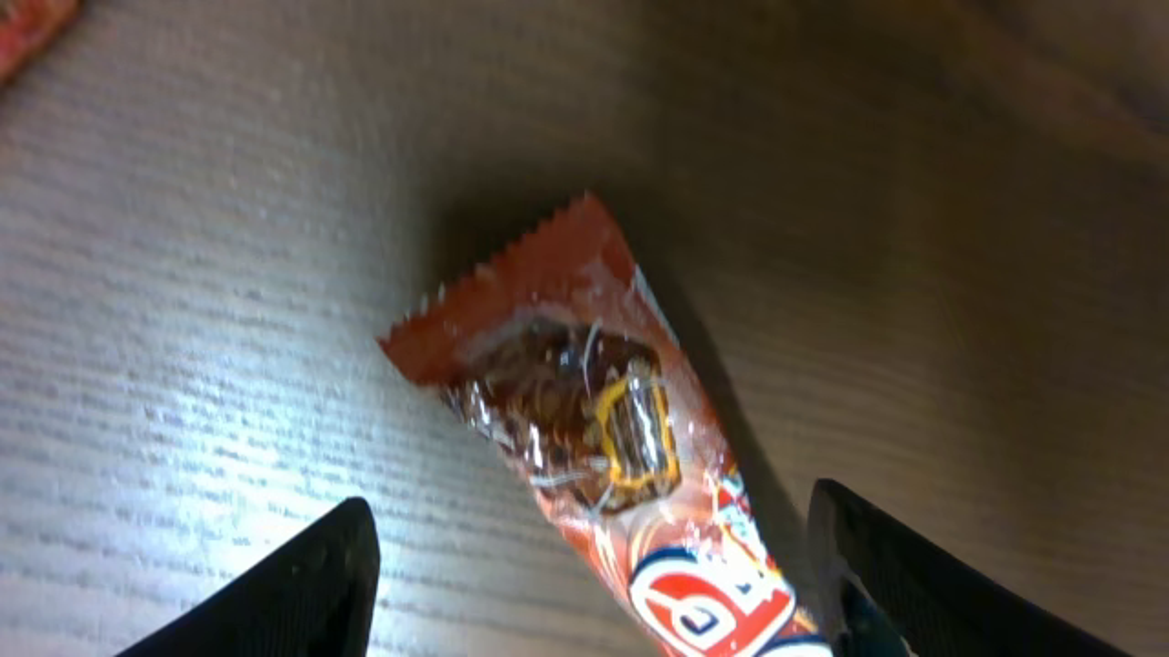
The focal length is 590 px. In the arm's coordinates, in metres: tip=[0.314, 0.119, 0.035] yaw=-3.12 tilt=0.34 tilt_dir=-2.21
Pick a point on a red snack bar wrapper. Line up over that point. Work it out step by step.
Red snack bar wrapper: at (541, 347)
Where the gripper would land: (549, 473)
Offset right in the picture ≈ -0.001 m
Offset up in the picture ≈ 0.027 m
Picture right, in the arm's axes = (cos(yaw), sin(yaw)) = (cos(-3.12), sin(-3.12)) = (-1.000, -0.022)
Picture up, in the arm's axes = (-sin(yaw), cos(yaw)) = (0.022, -1.000)
Move = offset right · picture right + offset up · picture up = -0.001 · (-1.000, -0.022) + 0.027 · (0.022, -1.000) = (0.002, -0.027) m
Target = tip + move = (0.314, 0.119) + (0.002, -0.027) = (0.316, 0.092) m
Length of the move = √(0.002² + (-0.027)²) = 0.027 m
Lined up before the move (within 0.02 m)? 0.027 ≥ 0.02, so no
